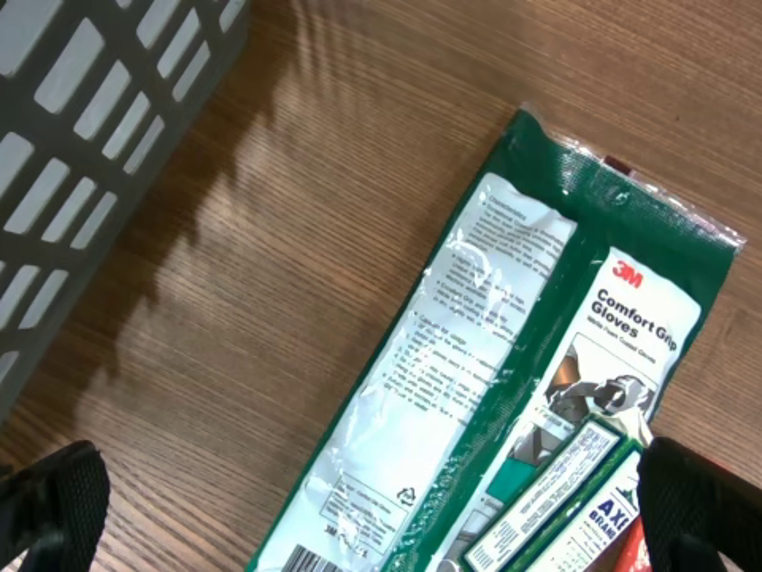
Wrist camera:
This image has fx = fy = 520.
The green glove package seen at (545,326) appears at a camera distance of 0.240 m.
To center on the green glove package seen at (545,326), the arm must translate right.
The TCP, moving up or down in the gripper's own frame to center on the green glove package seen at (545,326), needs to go 0.050 m down.
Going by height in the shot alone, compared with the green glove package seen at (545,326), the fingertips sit lower.
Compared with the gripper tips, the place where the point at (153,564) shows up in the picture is lower.
